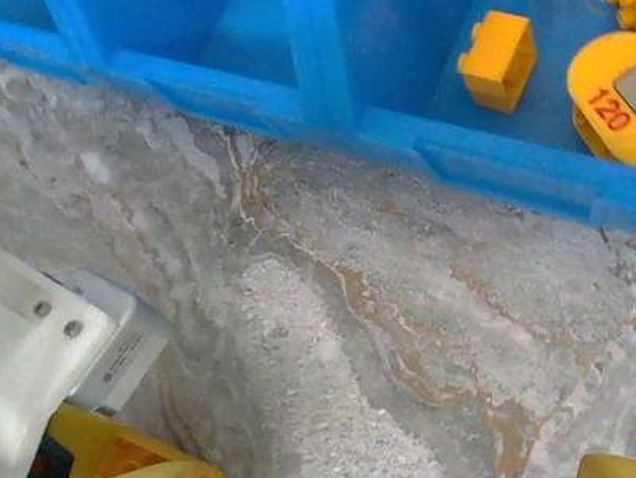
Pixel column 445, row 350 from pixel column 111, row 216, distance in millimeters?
Estimated: 219 mm.
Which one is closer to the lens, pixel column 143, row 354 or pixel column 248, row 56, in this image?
Closer: pixel column 143, row 354
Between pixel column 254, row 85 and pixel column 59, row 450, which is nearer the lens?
Pixel column 59, row 450, by the look of it.
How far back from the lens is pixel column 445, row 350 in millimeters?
Somewhere near 272 mm.
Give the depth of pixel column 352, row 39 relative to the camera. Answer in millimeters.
Its depth is about 237 mm.
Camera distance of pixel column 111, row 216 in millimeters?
Pixel column 111, row 216 sits about 384 mm away.
